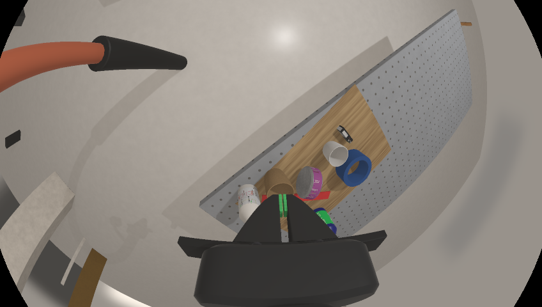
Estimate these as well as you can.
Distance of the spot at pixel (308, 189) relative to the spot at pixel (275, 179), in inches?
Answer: 3 inches
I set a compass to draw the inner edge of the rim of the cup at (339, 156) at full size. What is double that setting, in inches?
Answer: 2 inches
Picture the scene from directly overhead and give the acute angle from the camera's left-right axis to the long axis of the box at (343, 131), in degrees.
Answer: 44 degrees
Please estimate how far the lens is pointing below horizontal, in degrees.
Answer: 63 degrees
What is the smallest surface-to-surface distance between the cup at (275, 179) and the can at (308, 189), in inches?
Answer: 1 inch
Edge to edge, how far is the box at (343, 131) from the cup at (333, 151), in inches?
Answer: 1 inch
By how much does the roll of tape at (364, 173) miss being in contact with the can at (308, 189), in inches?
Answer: 3 inches
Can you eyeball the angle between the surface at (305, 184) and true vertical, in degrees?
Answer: 0 degrees
